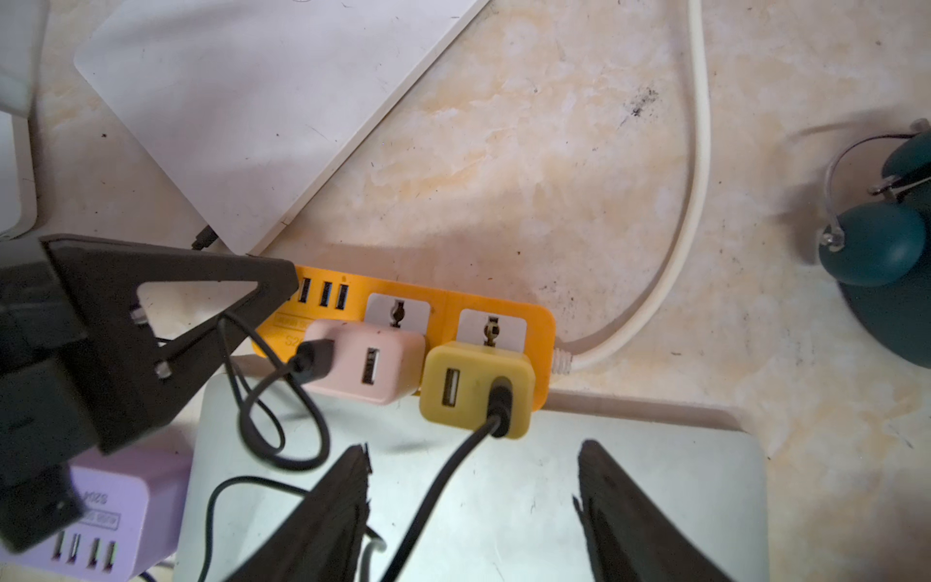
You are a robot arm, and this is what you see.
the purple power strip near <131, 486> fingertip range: 20.0cm.
